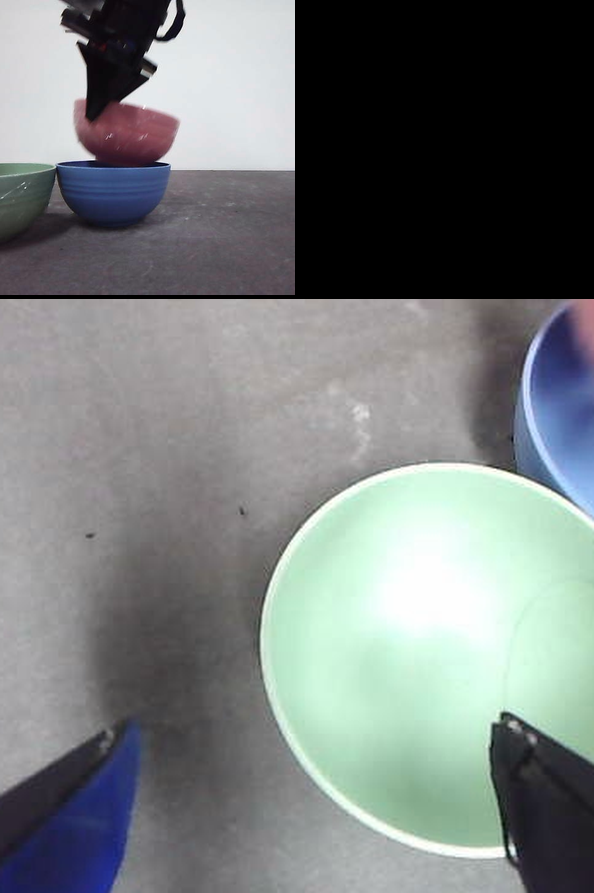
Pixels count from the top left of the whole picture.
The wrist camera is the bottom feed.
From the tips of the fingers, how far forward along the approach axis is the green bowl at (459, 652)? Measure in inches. 8 in
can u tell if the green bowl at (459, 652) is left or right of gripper right
